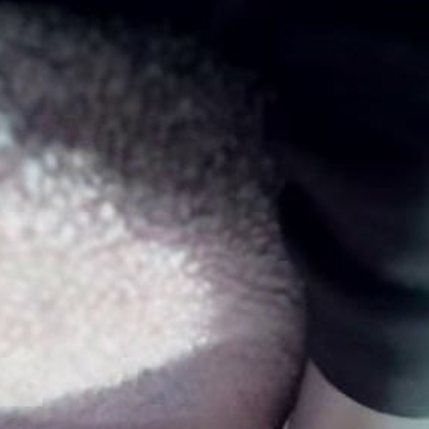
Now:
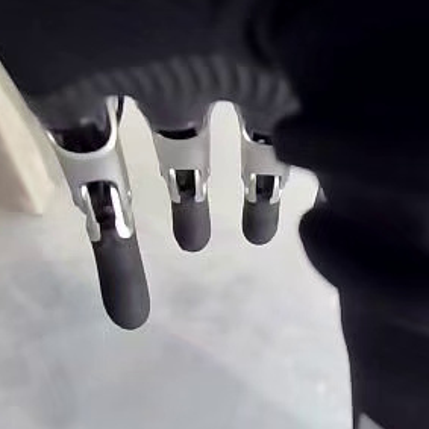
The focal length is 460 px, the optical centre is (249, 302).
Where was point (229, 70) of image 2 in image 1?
moved
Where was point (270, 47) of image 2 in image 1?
on the gripper
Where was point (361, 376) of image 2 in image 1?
on the gripper
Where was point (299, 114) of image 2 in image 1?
on the gripper
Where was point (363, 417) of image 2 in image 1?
on the gripper
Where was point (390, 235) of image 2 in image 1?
on the gripper
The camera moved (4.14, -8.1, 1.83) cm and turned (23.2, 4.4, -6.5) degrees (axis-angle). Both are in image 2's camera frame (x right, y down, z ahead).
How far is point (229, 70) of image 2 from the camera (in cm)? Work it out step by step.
Match in image 1: it moved, so can't triangulate
Depth ≈ 7.3 cm
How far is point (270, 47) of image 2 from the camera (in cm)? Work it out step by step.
Match in image 1: it moves with the camera, so can't triangulate
Depth ≈ 6.6 cm
